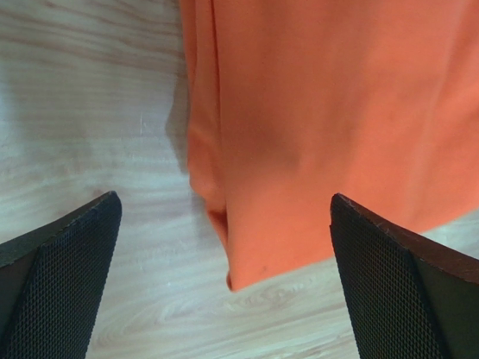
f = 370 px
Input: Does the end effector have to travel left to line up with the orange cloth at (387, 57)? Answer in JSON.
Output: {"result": false}
